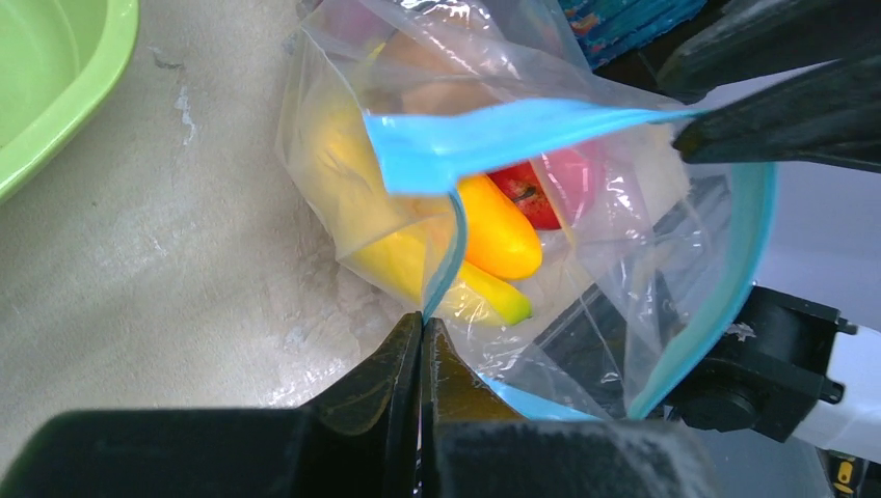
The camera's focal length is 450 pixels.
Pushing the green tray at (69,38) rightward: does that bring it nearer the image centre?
Yes
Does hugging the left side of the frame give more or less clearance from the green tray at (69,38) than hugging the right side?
Less
